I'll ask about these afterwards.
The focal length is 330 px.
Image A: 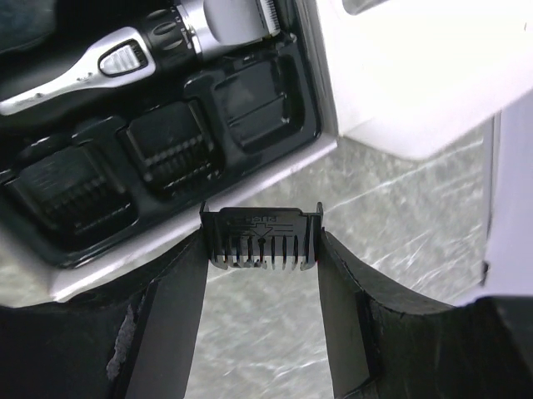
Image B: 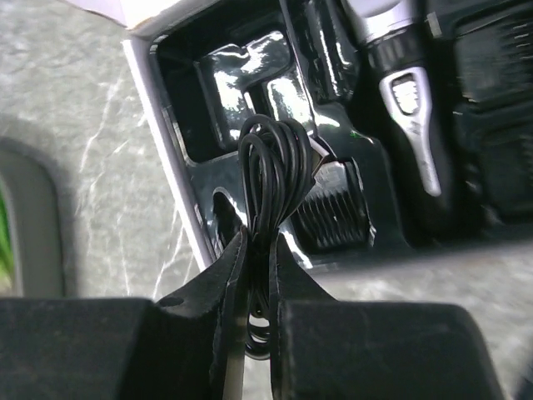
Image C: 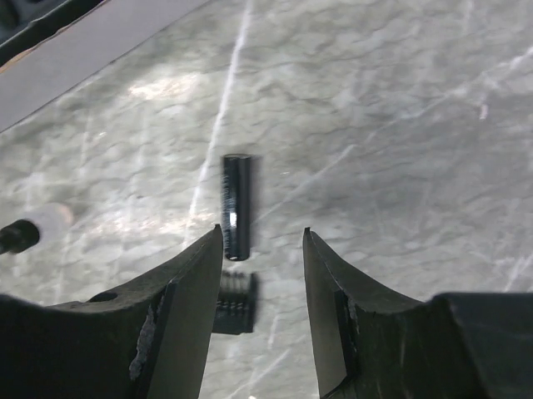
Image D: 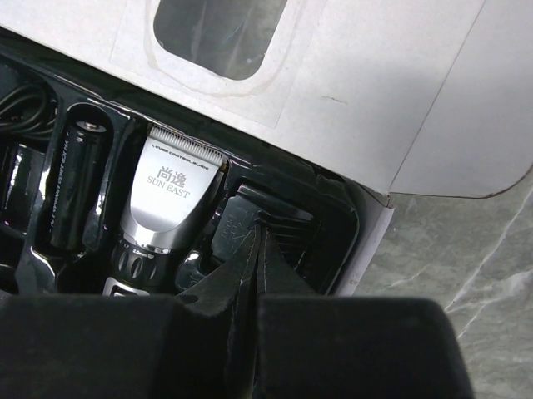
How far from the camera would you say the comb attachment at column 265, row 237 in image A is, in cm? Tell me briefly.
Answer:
14.0 centimetres from the camera.
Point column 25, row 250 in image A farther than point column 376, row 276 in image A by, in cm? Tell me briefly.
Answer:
It's 8.5 centimetres farther away.
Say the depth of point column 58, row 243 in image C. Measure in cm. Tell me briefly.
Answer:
I'd estimate 21.8 centimetres.
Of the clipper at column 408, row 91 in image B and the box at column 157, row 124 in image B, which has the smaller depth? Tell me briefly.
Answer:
Going with the clipper.
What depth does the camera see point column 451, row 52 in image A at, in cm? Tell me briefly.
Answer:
Somewhere near 24.8 centimetres.
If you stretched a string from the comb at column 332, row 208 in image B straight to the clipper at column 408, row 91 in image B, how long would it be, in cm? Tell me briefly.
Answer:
That's roughly 8.5 centimetres.
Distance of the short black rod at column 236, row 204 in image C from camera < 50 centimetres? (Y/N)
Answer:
Y
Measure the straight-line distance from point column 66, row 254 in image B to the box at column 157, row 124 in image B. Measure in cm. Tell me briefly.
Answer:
Best guess: 27.0 centimetres.
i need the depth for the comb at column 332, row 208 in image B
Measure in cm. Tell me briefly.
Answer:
Roughly 22.0 centimetres from the viewpoint.
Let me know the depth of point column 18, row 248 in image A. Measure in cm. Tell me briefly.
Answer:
I'd estimate 17.4 centimetres.
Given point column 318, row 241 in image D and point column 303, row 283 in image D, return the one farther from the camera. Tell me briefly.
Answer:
Looks like point column 318, row 241 in image D.
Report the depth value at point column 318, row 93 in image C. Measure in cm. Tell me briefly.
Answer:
It's about 19.7 centimetres away.
